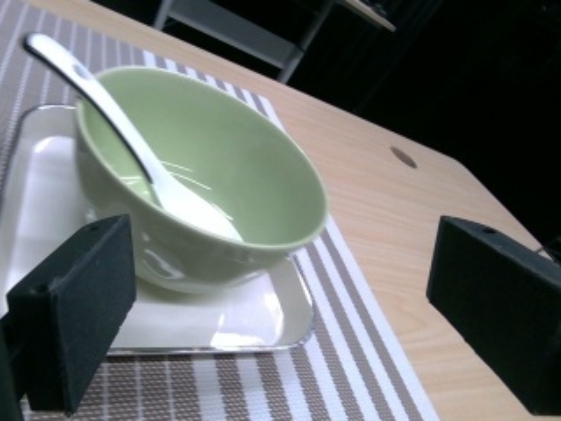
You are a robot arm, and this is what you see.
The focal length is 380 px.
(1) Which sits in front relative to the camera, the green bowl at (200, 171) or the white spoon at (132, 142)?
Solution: white spoon
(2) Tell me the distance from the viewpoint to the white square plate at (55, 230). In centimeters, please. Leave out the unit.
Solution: 17.0
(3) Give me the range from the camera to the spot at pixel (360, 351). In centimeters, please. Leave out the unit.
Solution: 23.2
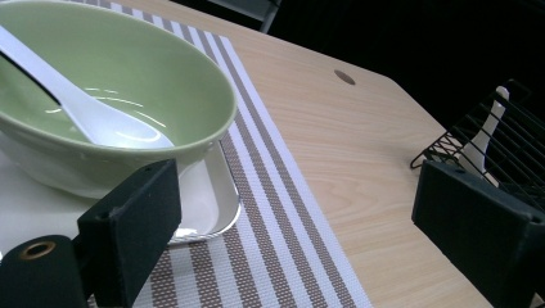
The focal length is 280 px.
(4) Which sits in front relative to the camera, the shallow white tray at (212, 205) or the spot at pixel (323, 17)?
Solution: shallow white tray at (212, 205)
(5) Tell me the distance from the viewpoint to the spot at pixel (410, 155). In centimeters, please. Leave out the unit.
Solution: 41.4
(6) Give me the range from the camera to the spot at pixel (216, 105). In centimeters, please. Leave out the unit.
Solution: 17.6
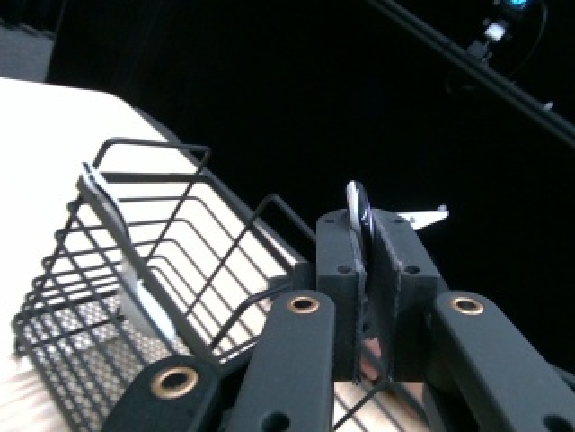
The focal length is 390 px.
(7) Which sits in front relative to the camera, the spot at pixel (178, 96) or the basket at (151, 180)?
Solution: basket at (151, 180)
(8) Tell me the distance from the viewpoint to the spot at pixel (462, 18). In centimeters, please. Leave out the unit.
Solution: 100.7
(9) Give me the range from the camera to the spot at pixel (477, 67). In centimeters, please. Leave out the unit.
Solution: 96.0
